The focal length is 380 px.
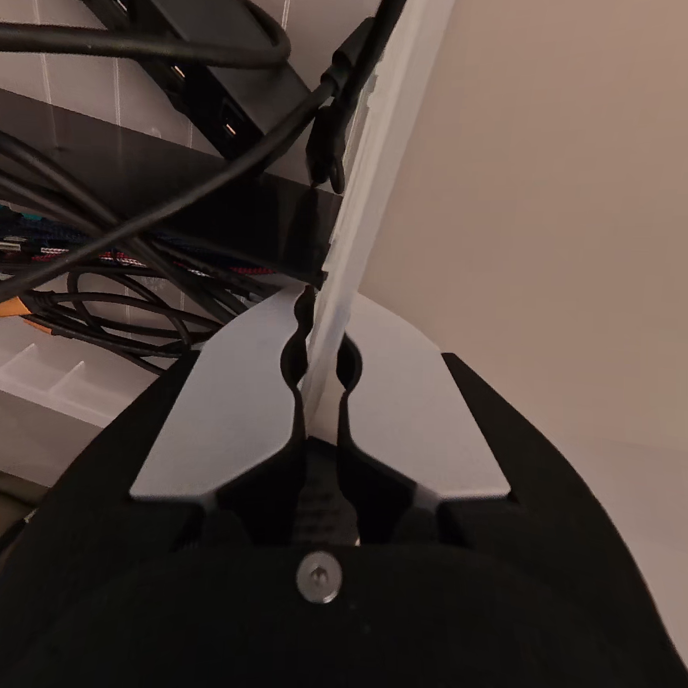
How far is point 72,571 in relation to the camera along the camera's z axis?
5.6 cm

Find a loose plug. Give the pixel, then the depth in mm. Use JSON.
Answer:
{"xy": [327, 149], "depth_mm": 112}

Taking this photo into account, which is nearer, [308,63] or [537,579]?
[537,579]

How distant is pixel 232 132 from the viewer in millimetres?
117

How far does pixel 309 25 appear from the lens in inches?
5.06

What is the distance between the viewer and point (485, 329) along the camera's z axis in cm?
19.1

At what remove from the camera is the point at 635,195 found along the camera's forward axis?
146mm

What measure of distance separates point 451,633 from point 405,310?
15.3 centimetres

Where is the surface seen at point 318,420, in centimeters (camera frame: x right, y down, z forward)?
(-1.7, 4.6, 24.7)

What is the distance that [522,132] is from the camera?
139 millimetres

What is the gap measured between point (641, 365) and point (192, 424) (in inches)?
7.91

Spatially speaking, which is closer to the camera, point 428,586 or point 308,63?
point 428,586

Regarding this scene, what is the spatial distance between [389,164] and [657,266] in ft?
0.468

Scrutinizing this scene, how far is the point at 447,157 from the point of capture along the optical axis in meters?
0.148

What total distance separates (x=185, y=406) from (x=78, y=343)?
0.691ft

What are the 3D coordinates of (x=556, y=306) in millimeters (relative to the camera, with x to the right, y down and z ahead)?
(95, -18, 177)

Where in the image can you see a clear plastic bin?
(357, 200)

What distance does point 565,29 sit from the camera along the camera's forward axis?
12.0cm

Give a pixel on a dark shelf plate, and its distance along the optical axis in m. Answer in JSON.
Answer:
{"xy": [164, 176], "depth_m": 0.125}
